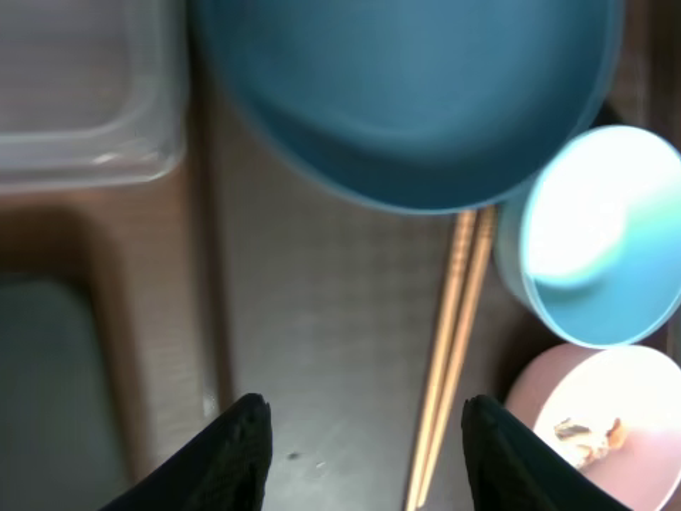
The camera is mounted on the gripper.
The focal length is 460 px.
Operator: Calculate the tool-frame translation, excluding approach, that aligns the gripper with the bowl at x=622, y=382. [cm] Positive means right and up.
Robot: [16.4, -12.9]
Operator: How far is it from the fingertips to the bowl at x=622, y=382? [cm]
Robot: 26.1
